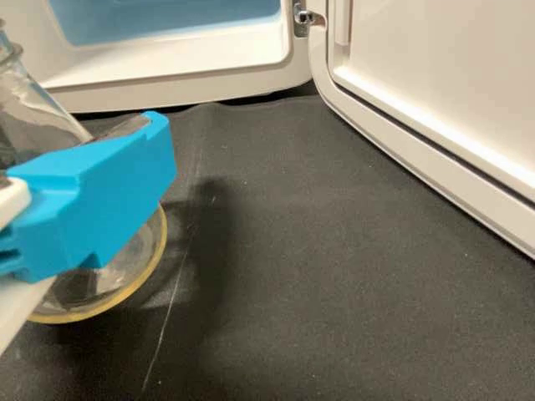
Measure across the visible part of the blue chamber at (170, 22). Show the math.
Actual size ≈ 19.3 cm
Edges: (58, 22), (257, 22)
Size in the image = 257 - 58 = 199 px
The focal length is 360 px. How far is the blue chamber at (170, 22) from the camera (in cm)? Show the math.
Depth = focal length * actual size / size in the image = 360 * 19.3 / 199 = 34.9 cm
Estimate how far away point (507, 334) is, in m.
0.140
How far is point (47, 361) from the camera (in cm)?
15.8
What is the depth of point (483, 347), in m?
0.138
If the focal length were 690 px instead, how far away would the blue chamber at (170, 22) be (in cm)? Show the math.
Depth = focal length * actual size / size in the image = 690 * 19.3 / 199 = 66.9 cm
